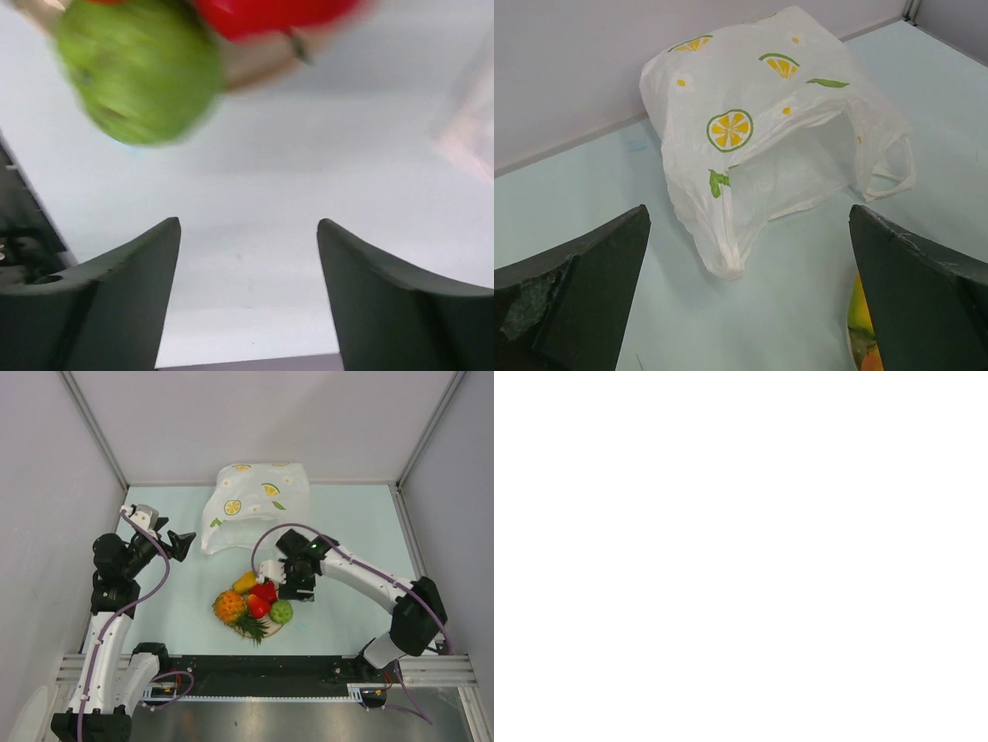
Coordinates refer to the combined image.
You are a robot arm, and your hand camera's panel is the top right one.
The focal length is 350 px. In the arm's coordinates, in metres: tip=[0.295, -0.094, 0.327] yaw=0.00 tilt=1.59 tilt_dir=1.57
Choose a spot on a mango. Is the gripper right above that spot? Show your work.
Mango: at (861, 318)
Where the gripper would land: (755, 365)
Error right in the image ≈ 0.120 m
Error up in the image ≈ 0.038 m
Image right, in the arm's axes = (cos(yaw), sin(yaw)) = (cos(0.00), sin(0.00)) = (1.000, 0.000)
Image up, in the arm's axes = (-sin(yaw), cos(yaw)) = (0.000, 1.000)
Move = error right × image right + error up × image up = 0.120 × (1.000, 0.000) + 0.038 × (0.000, 1.000) = (0.120, 0.038) m
New position = tip + move = (0.295, -0.094) + (0.120, 0.038) = (0.415, -0.056) m
Distance to move = √(0.120² + 0.038²) = 0.126 m
Lined up (within 0.02 m)? 0.126 ≥ 0.02, so no
